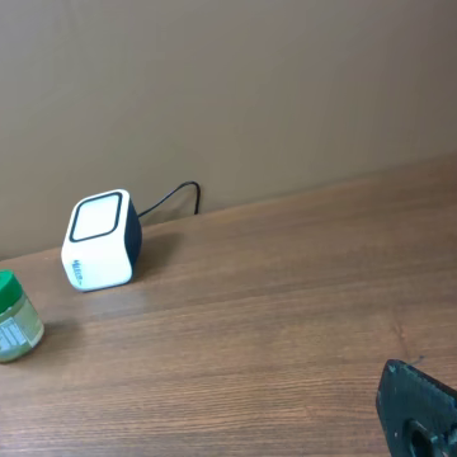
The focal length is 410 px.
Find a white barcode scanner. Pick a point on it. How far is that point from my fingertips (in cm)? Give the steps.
Where the fingertips would meet: at (179, 378), depth ≈ 9.5 cm
White barcode scanner: at (103, 234), depth ≈ 52.3 cm
Ahead = object depth - fingertip depth = 52.3 - 9.5 = 42.8 cm
Right of the fingertips ≈ -9.7 cm
Down from the fingertips ≈ -2.6 cm
Straight-line distance = √(ahead² + right² + down²) = √(42.8² + (-9.7)² + (-2.6)²) = 44.0 cm
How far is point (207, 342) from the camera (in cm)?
38.1
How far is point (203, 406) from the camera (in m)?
0.318
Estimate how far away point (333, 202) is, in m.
0.543
